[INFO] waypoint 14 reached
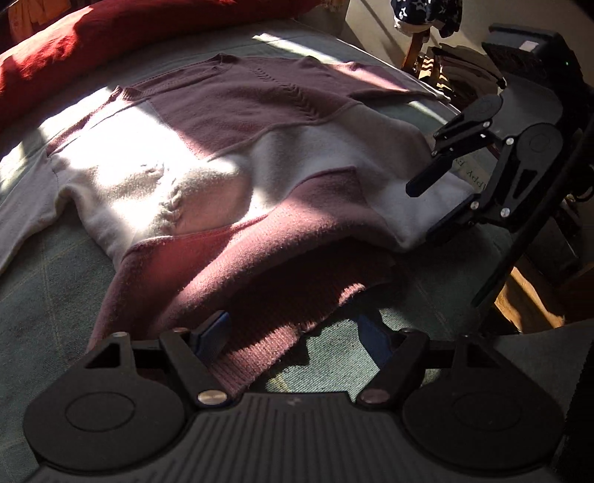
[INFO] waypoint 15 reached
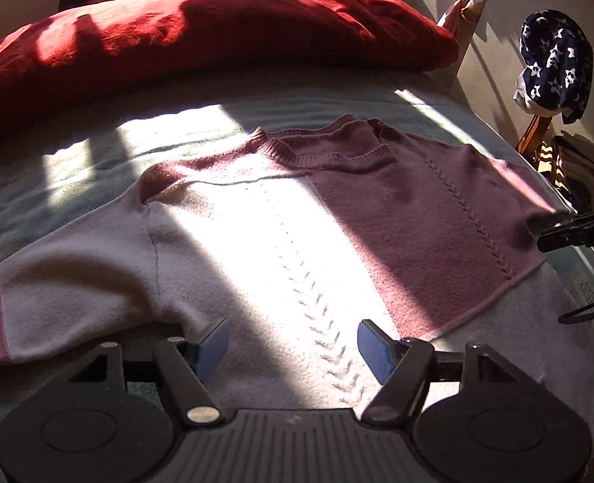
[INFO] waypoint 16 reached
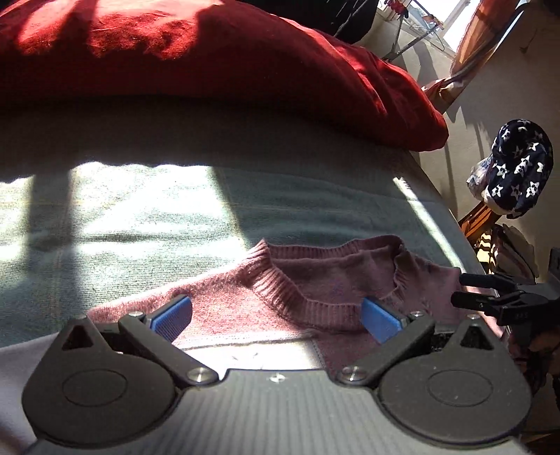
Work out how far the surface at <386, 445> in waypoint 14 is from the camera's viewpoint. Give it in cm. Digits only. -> 4.1
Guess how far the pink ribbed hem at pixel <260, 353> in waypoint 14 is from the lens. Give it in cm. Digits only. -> 19.5
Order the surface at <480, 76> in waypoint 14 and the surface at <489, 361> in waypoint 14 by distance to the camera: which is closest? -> surface at <489, 361> in waypoint 14
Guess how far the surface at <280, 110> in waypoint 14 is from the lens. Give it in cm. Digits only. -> 33.7
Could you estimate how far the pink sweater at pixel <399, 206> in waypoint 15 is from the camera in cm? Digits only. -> 31.3
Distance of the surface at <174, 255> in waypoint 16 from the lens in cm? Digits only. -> 19.8
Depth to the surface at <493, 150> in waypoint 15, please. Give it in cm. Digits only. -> 49.8
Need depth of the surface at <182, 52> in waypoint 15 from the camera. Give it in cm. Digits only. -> 41.9
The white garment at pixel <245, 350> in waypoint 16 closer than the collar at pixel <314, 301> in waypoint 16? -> Yes
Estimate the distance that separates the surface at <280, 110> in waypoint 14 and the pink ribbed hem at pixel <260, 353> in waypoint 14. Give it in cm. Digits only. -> 29.9
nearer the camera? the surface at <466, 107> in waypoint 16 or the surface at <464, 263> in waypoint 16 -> surface at <464, 263> in waypoint 16
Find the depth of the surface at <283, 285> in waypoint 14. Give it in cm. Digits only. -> 22.1
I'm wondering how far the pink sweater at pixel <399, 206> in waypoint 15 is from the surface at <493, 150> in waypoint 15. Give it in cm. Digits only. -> 36.6
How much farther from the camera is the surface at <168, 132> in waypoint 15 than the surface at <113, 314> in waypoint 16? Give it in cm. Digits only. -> 22.0
